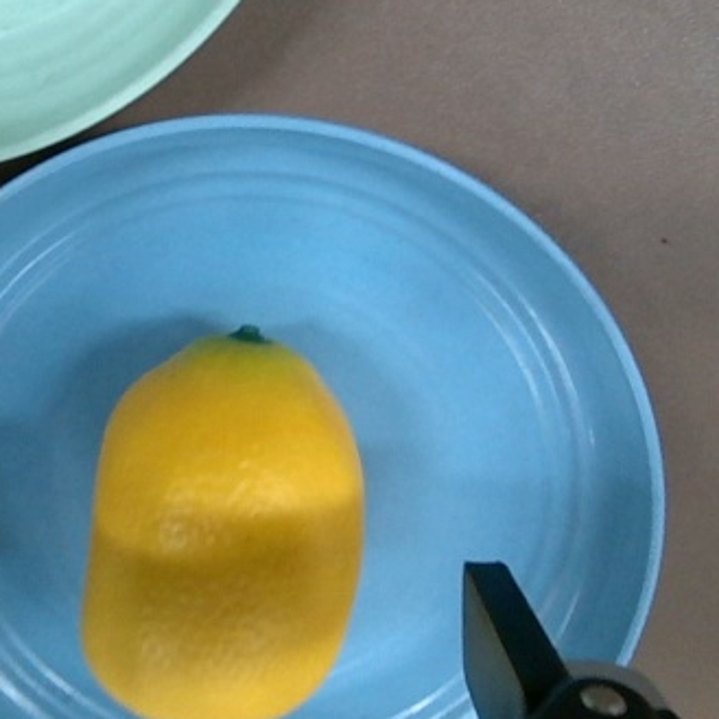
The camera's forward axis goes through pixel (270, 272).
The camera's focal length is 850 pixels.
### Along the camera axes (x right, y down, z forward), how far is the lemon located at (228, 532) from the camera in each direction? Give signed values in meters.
(-0.008, 0.050, 0.162)

